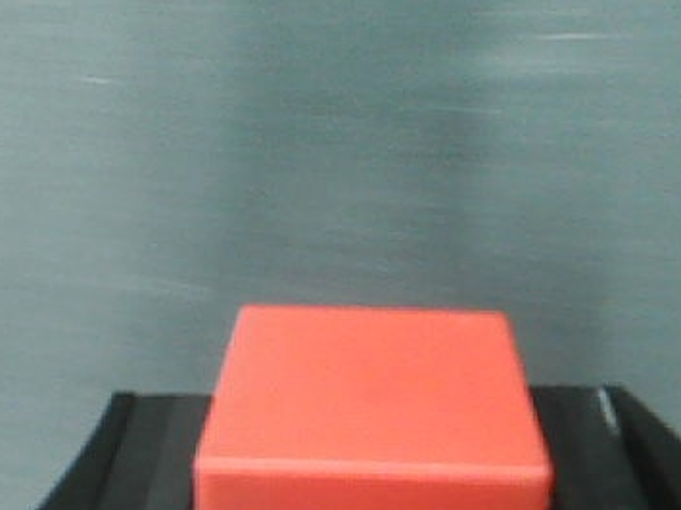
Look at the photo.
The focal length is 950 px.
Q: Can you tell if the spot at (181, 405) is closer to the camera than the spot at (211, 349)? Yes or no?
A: Yes
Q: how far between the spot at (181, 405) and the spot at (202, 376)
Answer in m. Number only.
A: 0.10
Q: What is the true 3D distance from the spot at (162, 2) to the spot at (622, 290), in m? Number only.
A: 0.12
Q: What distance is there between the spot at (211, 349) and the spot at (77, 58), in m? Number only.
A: 0.07
